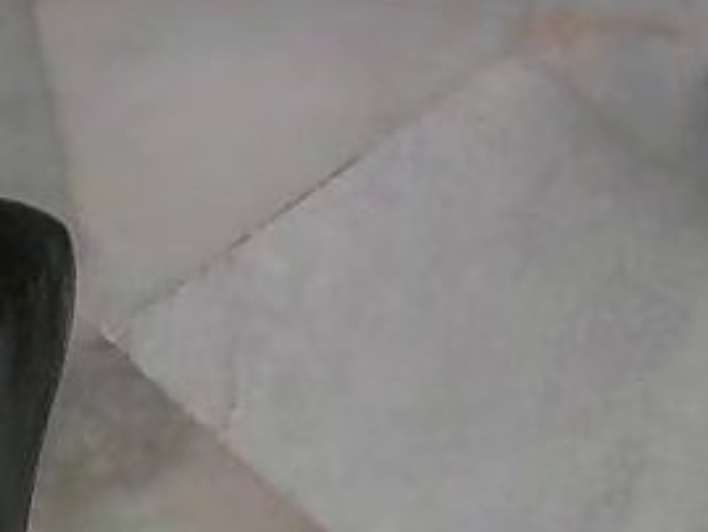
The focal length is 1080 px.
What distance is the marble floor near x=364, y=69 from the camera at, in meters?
0.653
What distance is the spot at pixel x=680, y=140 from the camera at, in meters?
0.619
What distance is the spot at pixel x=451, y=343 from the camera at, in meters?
0.673
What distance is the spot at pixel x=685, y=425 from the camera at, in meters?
0.650
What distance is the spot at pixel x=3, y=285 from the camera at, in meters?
0.082
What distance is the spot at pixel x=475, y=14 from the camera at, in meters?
0.631
